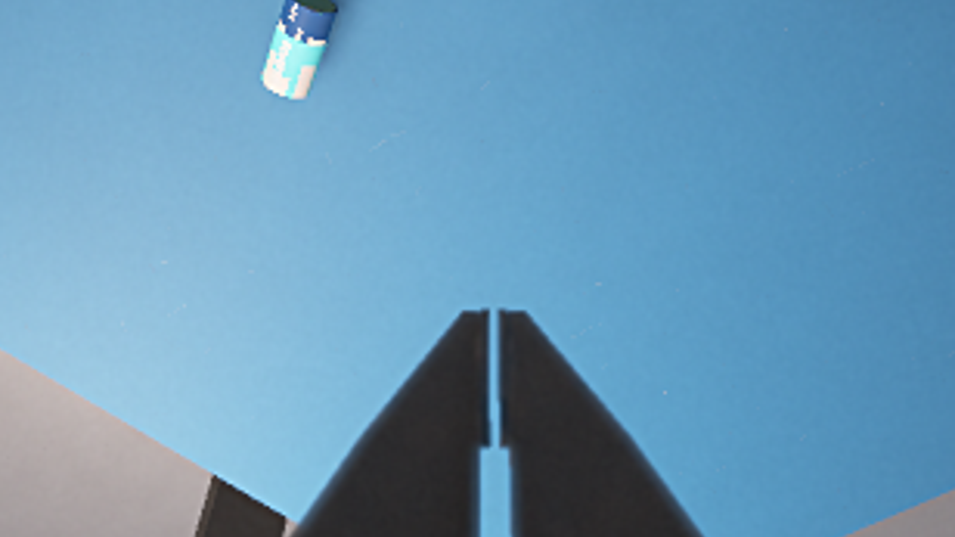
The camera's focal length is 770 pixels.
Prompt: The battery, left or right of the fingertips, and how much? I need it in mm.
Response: 95 to the left

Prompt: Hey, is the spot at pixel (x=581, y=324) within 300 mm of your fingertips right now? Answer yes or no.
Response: No

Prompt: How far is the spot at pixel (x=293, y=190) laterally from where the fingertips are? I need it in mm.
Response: 118 to the left

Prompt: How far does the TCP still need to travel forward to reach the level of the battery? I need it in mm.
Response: 296

